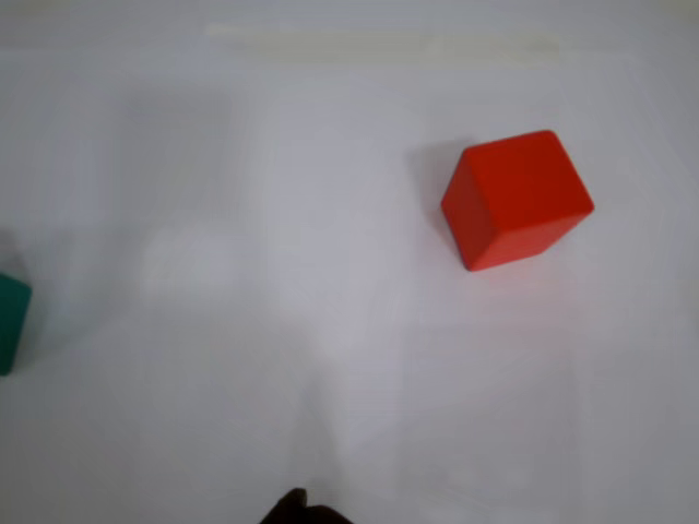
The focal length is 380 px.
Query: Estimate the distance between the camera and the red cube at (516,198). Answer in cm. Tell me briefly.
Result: Roughly 11.6 centimeters from the viewpoint.
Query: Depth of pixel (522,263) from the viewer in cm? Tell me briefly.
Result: I'd say 14.6 centimeters.
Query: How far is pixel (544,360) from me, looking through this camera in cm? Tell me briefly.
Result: Approximately 13.8 centimeters.
